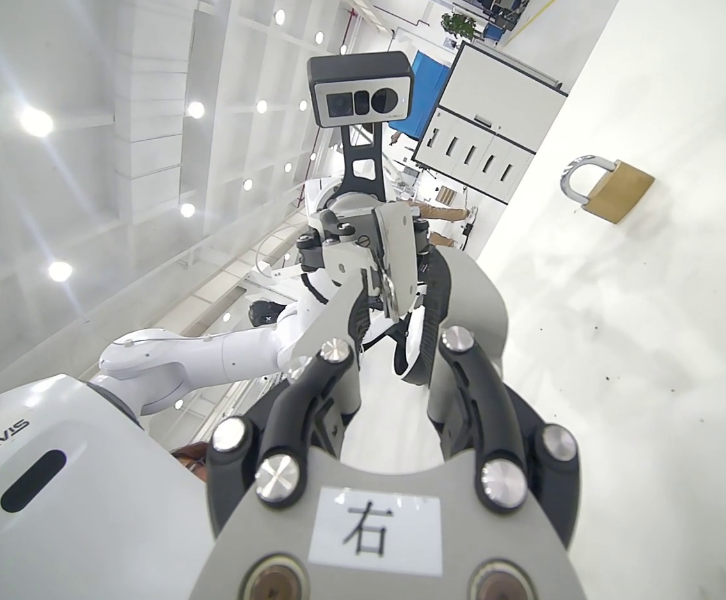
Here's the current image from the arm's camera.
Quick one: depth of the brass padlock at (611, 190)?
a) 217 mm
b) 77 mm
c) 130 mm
a
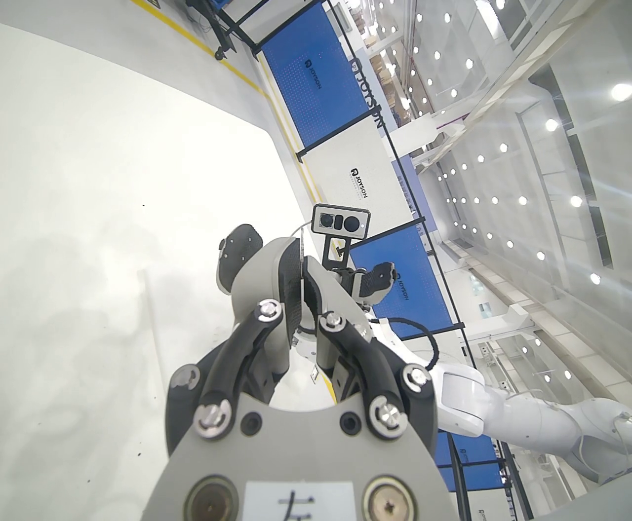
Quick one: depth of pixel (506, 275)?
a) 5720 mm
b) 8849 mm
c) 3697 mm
a
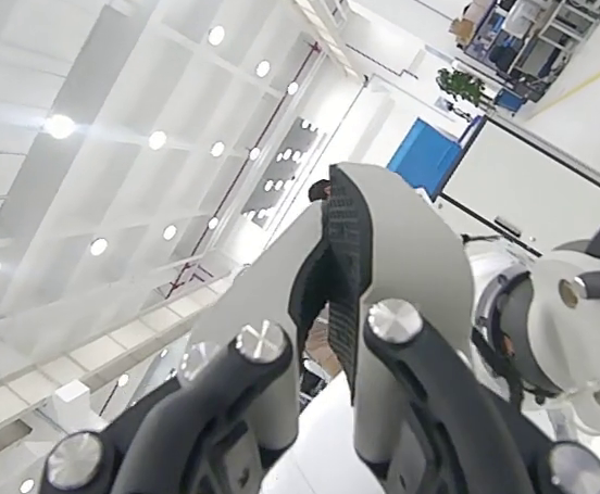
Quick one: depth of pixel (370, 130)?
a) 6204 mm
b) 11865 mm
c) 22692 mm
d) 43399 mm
a
